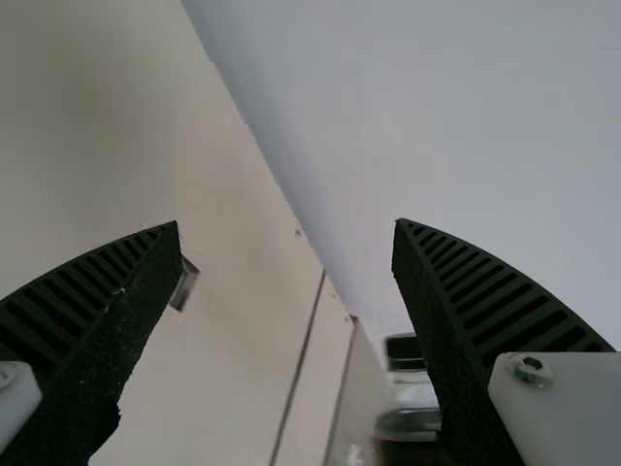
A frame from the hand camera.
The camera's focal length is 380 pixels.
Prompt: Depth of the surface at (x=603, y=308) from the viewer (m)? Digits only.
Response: 0.660

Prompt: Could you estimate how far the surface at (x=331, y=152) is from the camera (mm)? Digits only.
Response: 535

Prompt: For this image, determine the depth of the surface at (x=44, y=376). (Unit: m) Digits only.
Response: 0.071

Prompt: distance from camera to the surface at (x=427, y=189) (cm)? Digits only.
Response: 54.9

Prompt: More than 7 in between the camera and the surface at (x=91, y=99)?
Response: yep

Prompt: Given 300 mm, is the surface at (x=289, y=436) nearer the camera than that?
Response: nope

